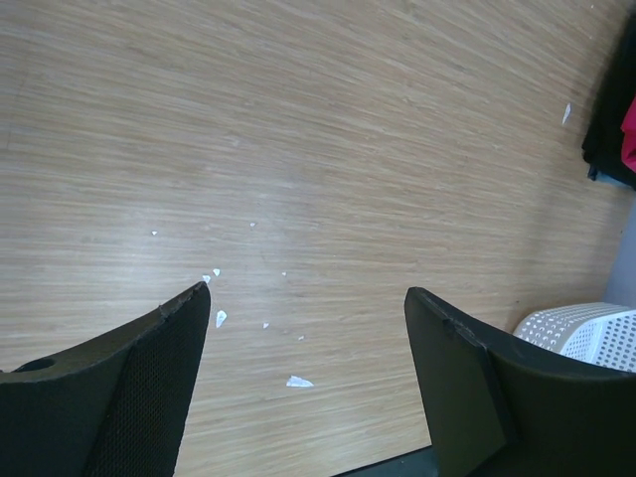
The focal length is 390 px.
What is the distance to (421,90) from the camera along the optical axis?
40.3cm

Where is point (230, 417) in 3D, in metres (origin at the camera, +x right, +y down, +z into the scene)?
(-0.089, 0.176, 0.386)

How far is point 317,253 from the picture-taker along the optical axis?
389 millimetres

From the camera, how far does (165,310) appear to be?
111 mm

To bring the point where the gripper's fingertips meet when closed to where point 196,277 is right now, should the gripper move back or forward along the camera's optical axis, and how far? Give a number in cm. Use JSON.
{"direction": "forward", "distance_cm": 18.3}

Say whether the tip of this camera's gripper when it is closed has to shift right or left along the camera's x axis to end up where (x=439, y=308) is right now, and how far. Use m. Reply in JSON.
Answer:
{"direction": "right", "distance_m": 0.038}

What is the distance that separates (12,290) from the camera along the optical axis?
0.268 metres

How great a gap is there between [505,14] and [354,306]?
1.212 ft

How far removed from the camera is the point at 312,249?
1.263 ft

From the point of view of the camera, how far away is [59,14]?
0.243 m

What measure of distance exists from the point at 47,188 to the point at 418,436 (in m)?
0.544

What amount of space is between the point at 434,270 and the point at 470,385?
1.349 feet

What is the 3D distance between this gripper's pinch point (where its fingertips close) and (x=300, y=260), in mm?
233

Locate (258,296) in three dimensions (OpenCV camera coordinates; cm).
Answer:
(-5.7, 5.3, 36.8)

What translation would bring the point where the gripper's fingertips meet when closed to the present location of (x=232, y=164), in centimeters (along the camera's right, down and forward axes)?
(-6.9, -8.1, 17.4)

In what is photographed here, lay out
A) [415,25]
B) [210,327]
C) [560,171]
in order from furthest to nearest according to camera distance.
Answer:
[560,171] → [415,25] → [210,327]

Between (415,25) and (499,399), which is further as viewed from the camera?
(415,25)

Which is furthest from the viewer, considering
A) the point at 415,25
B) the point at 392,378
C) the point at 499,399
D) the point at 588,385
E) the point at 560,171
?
the point at 560,171

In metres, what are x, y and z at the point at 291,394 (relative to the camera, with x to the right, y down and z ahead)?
(-0.029, 0.165, 0.419)

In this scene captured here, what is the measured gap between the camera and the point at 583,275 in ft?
2.255

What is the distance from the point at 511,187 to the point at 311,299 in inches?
12.58

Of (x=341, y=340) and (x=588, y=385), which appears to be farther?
(x=341, y=340)

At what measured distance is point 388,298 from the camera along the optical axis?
455 mm

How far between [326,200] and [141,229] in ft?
0.547

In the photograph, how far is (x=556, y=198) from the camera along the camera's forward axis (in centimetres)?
58.0

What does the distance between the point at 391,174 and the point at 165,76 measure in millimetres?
233

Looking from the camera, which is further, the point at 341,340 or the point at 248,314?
the point at 341,340
